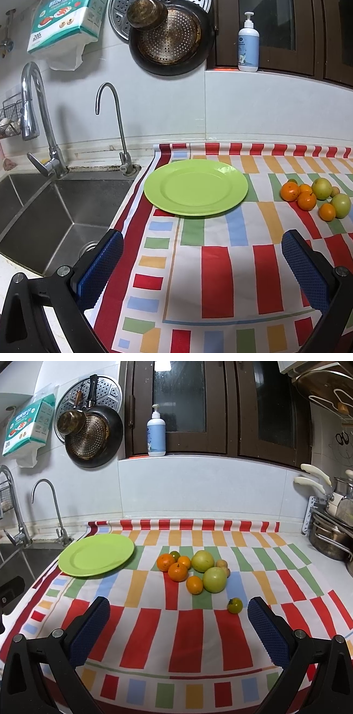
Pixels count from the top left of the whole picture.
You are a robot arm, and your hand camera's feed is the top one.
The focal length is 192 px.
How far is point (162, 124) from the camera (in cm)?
54.7
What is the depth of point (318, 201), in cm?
36.4
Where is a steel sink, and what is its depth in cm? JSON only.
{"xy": [46, 214], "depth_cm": 45.8}
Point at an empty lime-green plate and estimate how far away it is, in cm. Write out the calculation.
Position in the image: (195, 190)
Endpoints: (143, 186), (248, 188)
Apparent size = sqrt((248 - 143)^2 + (188 - 186)^2) = 105 px
Real size: about 21.7 cm
Depth = focal length * real size / apparent size = 192 * 21.7 / 105 = 39.7 cm
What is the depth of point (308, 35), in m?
0.431
